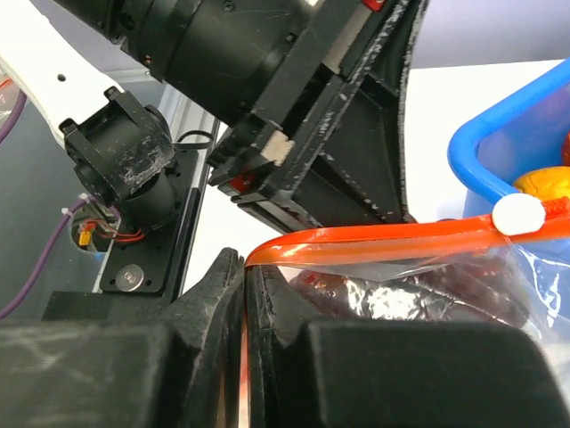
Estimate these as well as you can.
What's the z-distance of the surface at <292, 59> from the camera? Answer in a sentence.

That's 4.8 inches.

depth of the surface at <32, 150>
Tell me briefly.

Approximately 20.6 inches.

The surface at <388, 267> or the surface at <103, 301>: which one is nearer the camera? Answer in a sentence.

That would be the surface at <388, 267>.

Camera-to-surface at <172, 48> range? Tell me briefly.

About 5.1 inches.

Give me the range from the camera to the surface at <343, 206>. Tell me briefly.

Around 6.0 inches.

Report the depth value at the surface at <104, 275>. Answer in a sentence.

The camera is 15.1 inches from the surface at <104, 275>.

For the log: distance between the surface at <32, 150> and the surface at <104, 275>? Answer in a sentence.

The distance is about 10.8 inches.

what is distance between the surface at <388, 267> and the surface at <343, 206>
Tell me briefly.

Just about 1.1 inches.

